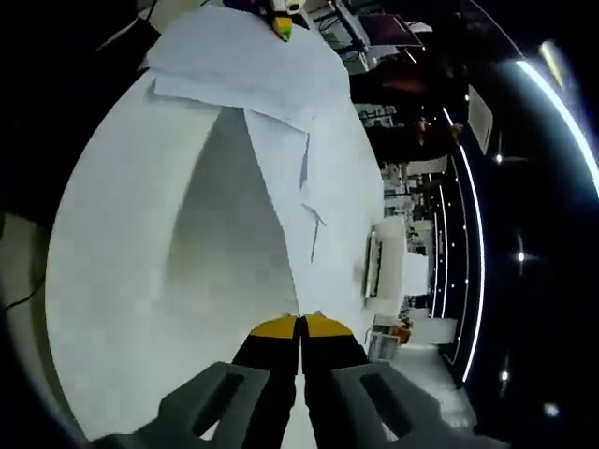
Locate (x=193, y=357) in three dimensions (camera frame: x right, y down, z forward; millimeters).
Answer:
(-110, 135, 147)

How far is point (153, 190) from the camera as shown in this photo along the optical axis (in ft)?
0.43

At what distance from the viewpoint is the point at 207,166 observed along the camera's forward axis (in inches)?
7.06

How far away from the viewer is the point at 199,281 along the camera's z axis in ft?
0.56

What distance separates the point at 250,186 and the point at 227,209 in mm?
45

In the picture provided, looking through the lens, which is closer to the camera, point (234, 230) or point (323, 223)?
point (234, 230)

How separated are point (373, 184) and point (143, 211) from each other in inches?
36.64

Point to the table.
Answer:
(113, 280)

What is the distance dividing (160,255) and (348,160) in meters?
0.55

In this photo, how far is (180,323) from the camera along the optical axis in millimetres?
145

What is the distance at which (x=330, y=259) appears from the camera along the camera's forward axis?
42.8 cm

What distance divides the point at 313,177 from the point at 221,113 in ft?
0.71

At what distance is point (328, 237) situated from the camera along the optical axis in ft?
1.36

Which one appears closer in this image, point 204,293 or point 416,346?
point 204,293

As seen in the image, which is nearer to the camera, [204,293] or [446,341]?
[204,293]

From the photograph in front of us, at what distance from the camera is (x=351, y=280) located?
55.7 cm

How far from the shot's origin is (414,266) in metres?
0.91

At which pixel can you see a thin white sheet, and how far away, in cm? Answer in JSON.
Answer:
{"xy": [271, 188], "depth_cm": 26.5}

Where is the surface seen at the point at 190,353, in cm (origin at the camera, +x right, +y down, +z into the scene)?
(-11.1, 12.8, 14.6)
